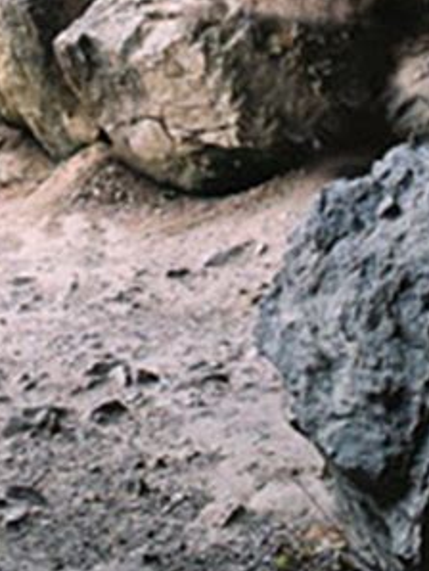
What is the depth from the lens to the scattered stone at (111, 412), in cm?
688.5
